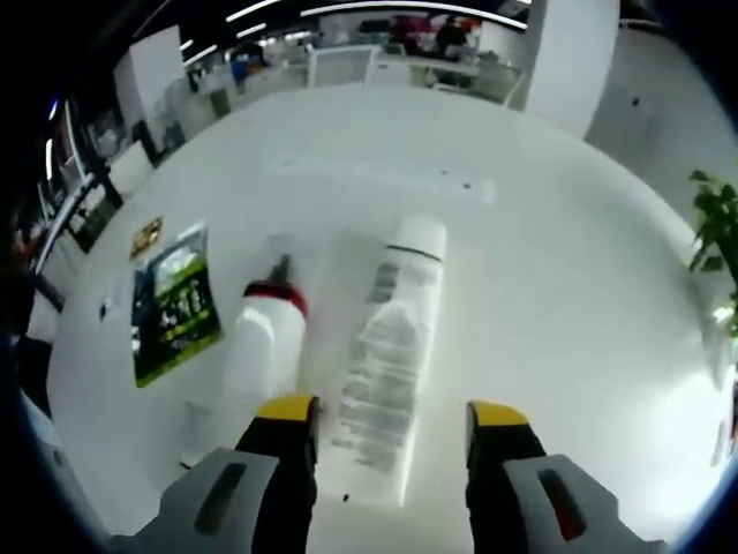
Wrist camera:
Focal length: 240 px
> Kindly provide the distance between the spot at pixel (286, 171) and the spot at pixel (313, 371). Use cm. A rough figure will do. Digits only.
24
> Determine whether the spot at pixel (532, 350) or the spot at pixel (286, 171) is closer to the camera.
spot at pixel (532, 350)
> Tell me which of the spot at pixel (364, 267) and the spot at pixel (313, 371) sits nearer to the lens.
spot at pixel (313, 371)
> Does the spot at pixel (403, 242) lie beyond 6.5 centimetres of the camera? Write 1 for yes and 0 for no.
1
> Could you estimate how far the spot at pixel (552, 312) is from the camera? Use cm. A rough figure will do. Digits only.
16
